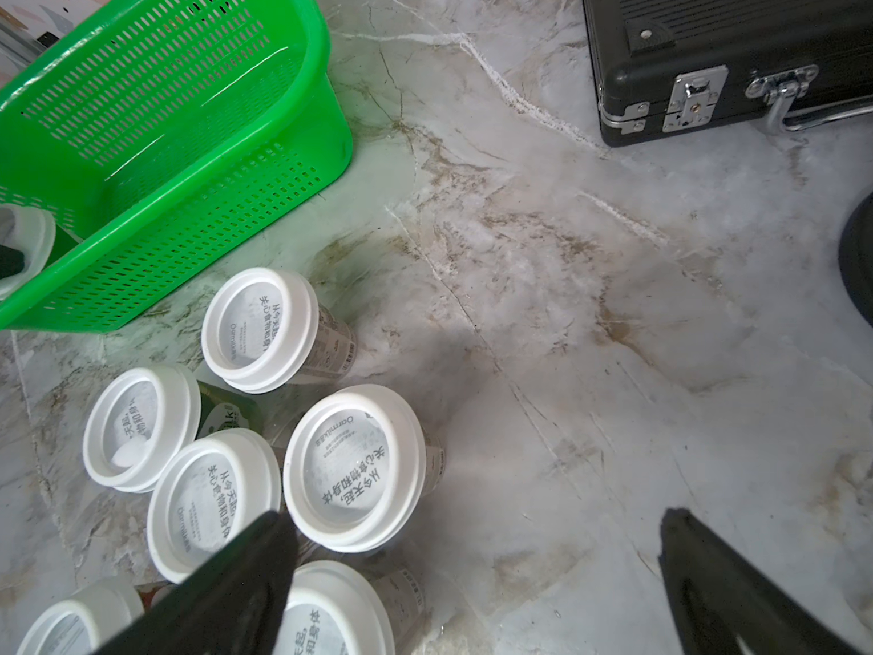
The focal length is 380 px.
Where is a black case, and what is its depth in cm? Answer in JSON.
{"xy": [799, 49], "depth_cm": 20.6}
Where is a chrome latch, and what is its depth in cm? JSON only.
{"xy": [696, 90], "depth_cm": 22.5}
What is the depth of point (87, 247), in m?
0.256
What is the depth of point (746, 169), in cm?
24.9
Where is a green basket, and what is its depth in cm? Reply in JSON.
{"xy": [172, 128], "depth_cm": 42.5}
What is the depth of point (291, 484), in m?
0.184
